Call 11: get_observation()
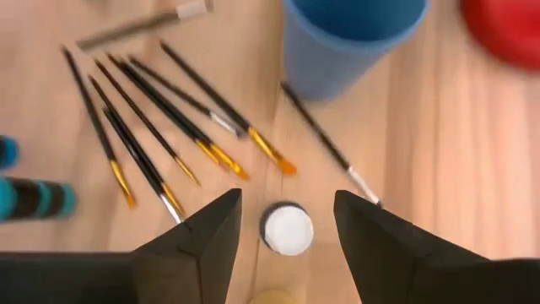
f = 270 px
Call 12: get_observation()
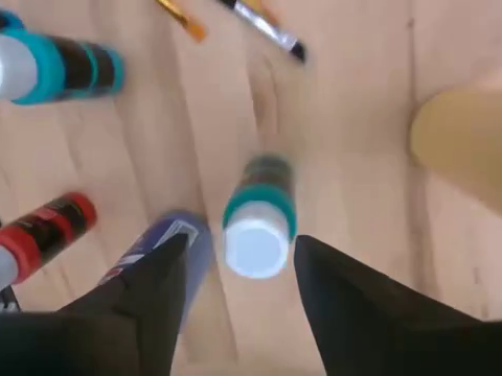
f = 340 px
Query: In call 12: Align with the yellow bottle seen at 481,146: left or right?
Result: right
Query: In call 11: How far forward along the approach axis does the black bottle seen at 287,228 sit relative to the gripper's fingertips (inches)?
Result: 1.2
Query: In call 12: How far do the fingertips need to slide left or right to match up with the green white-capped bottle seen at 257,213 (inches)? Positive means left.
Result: -0.2
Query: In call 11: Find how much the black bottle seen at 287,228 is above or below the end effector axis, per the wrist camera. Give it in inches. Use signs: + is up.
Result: -1.4
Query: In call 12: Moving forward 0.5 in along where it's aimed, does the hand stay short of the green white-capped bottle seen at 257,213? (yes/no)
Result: Yes.
